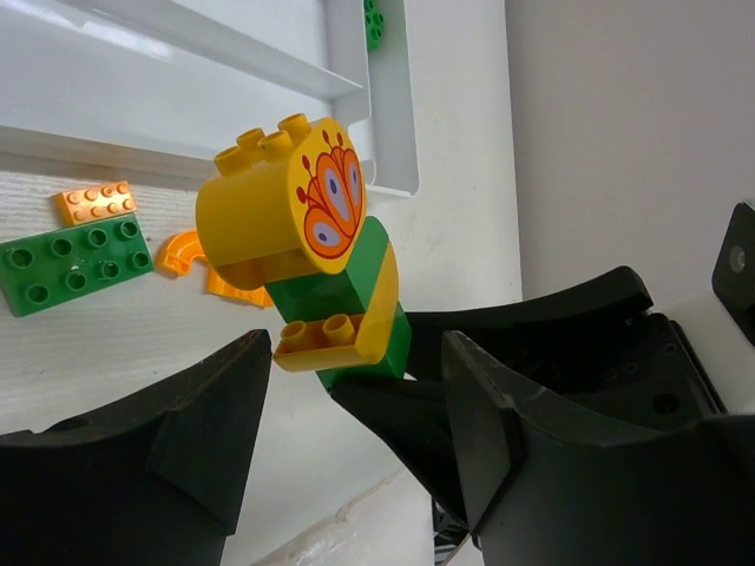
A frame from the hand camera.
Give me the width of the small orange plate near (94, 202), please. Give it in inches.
0.6 in
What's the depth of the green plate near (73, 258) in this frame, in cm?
Looks like 20.8 cm.
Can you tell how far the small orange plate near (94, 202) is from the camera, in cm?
About 21.9 cm from the camera.
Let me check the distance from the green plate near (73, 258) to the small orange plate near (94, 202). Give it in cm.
Straight line: 3.0 cm.
